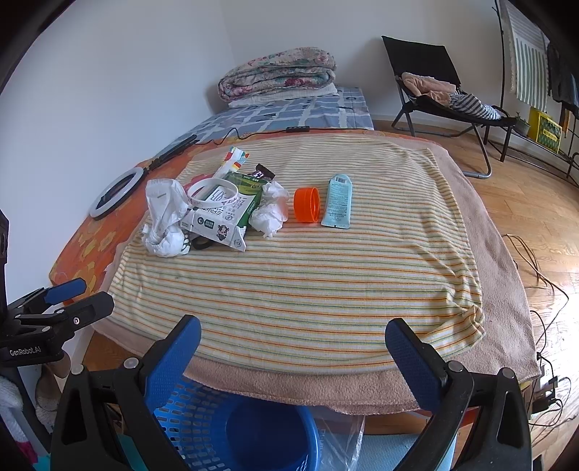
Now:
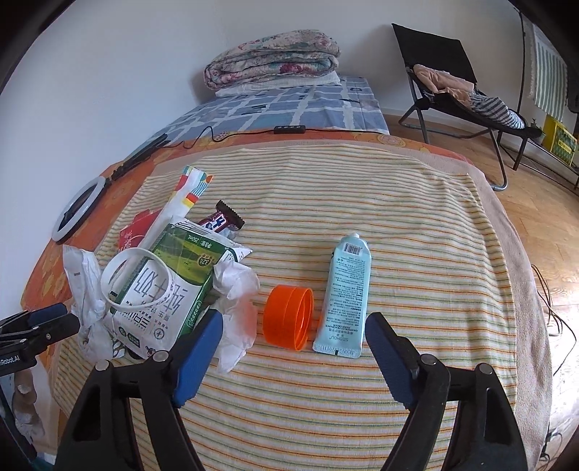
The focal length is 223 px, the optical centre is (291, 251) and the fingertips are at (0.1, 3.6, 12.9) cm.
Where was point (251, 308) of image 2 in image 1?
[285, 203]
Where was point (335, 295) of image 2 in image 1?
[332, 199]
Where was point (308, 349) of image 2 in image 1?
[318, 225]
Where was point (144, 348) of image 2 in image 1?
[216, 227]
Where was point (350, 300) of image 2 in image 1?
[341, 201]
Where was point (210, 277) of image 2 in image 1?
[260, 192]
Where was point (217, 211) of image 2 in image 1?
[256, 170]
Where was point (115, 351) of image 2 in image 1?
[183, 246]
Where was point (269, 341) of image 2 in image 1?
[296, 218]
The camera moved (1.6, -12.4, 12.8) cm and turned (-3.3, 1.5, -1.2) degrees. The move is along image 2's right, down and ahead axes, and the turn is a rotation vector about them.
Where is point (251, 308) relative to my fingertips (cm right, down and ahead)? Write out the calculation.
In image 1: (285, 203)
Lens distortion: small
Corrected for the turn = (285, 203) rotated by (3.3, -1.5, 1.2) degrees = (280, 189)
Parallax in y = 189 - 308 = -119 px
Pixels from centre = 189 - 251 = -62 px
Depth = (focal length × move down - pixels from centre × move ahead) / parallax = (223 × (-12.4) - (-62) × 12.8) / (-119) = (-2765.2 - (-793.6)) / (-119) = -1971.6 / (-119) = 16.6 cm
Right of the camera ≈ -3.1 cm
Down from the camera ≈ 4.4 cm
From the fingertips = (right, down, depth) - fingertips = (-3.1, 4.4, 16.6) - (0.1, 3.6, 12.9) = (-3.2, 0.8, 3.7) cm
Would the fingertips close on that exact spot? no
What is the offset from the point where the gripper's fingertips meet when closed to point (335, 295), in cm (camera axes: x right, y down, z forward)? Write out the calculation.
In image 1: (332, 199)
Lens distortion: small
Corrected for the turn = (332, 199) rotated by (3.3, -1.5, 1.2) degrees = (328, 186)
Parallax in y = 186 - 295 = -109 px
Pixels from centre = 186 - 251 = -65 px
Depth = (focal length × move down - pixels from centre × move ahead) / parallax = (223 × (-12.4) - (-65) × 12.8) / (-109) = (-2765.2 - (-832)) / (-109) = -1933.2 / (-109) = 17.7 cm
Right of the camera = (x - centre x) × depth / focal length = (335 - 291) × 17.7 / 223 = 3.5 cm
Down from the camera = (y - centre y) × depth / focal length = (295 - 251) × 17.7 / 223 = 3.5 cm
From the fingertips = (right, down, depth) - fingertips = (3.5, 3.5, 17.7) - (0.1, 3.6, 12.9) = (3.4, -0.1, 4.8) cm
Would the fingertips close on that exact spot? no
